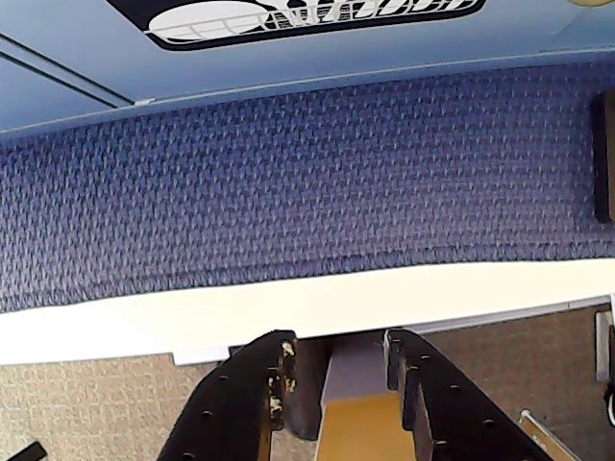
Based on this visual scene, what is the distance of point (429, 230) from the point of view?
0.180m

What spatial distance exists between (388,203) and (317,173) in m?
0.022

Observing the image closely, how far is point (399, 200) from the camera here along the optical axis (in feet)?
0.587

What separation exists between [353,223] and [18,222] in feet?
0.323

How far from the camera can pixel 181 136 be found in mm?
177

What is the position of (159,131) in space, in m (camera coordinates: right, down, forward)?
(-0.048, -0.027, 0.176)

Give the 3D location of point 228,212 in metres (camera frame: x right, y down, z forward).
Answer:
(-0.029, -0.004, 0.179)

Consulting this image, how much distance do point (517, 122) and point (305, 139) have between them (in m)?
0.060

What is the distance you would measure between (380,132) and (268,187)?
0.035 metres

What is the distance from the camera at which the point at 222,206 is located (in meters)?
0.179

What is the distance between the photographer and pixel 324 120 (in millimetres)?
177

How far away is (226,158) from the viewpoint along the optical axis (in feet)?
0.583

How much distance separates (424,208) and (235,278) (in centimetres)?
5.8

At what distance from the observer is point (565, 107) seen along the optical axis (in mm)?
175

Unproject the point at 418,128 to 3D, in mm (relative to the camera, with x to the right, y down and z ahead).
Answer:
(25, -28, 177)

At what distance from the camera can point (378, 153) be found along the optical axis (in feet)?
0.583

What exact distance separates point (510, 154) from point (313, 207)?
58mm

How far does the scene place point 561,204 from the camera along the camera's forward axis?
0.582 ft
